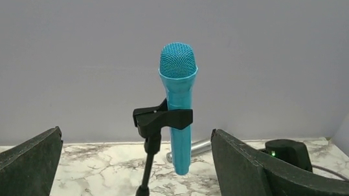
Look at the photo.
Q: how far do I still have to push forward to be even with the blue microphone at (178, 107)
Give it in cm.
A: 13.8
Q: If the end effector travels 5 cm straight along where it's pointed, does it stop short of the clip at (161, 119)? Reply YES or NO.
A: YES
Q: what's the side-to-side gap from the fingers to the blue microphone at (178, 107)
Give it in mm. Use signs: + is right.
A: 50
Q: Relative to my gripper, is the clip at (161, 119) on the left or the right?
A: right
